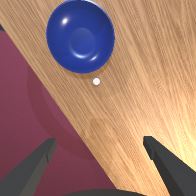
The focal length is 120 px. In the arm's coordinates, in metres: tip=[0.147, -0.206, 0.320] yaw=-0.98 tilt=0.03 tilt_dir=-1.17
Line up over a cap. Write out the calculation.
Cap: pixel (96, 80)
Where the gripper would land: (96, 82)
Offset right in the picture ≈ 0.001 m
Offset up in the picture ≈ 0.004 m
Picture right, in the arm's axes = (cos(yaw), sin(yaw)) = (cos(-0.98), sin(-0.98)) = (0.557, -0.830)
Picture up, in the arm's axes = (-sin(yaw), cos(yaw)) = (0.830, 0.557)
Move = offset right * picture right + offset up * picture up = 0.001 * (0.557, -0.830) + 0.004 * (0.830, 0.557) = (0.004, 0.001) m
New position = tip + move = (0.147, -0.206) + (0.004, 0.001) = (0.151, -0.205) m
Distance to move = sqrt(0.004^2 + 0.001^2) = 0.004 m
Lined up already (within 0.02 m)? 0.004 < 0.02, so yes
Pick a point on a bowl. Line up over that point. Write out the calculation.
Bowl: pixel (80, 36)
Where the gripper would land: (96, 82)
Offset right in the picture ≈ -0.037 m
Offset up in the picture ≈ 0.120 m
Picture right, in the arm's axes = (cos(yaw), sin(yaw)) = (cos(-0.98), sin(-0.98)) = (0.557, -0.830)
Picture up, in the arm's axes = (-sin(yaw), cos(yaw)) = (0.830, 0.557)
Move = offset right * picture right + offset up * picture up = -0.037 * (0.557, -0.830) + 0.120 * (0.830, 0.557) = (0.079, 0.098) m
New position = tip + move = (0.147, -0.206) + (0.079, 0.098) = (0.226, -0.108) m
Distance to move = sqrt(0.079^2 + 0.098^2) = 0.126 m
Lined up already (within 0.02 m)? 0.126 >= 0.02, so no
